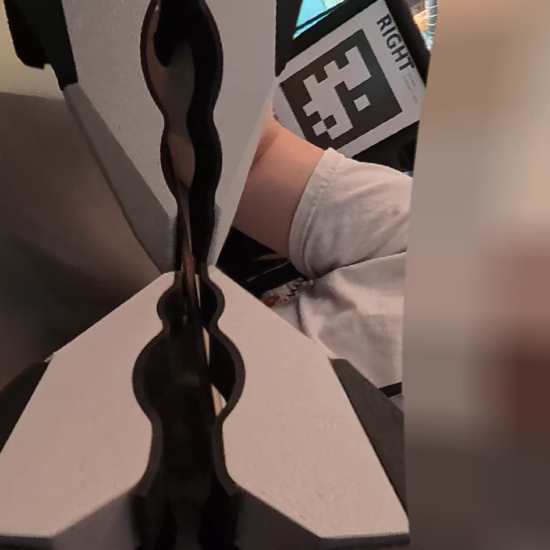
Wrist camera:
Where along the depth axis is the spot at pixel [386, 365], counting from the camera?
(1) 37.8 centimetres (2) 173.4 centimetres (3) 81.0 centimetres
1
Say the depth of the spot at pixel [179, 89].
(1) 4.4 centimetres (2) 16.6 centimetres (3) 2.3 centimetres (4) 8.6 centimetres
2
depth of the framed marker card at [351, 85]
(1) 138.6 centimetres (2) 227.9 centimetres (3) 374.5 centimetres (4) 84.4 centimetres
4
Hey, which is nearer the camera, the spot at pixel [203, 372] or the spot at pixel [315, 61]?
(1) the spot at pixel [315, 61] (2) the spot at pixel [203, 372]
2
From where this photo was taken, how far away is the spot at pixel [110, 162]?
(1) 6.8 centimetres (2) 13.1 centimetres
2
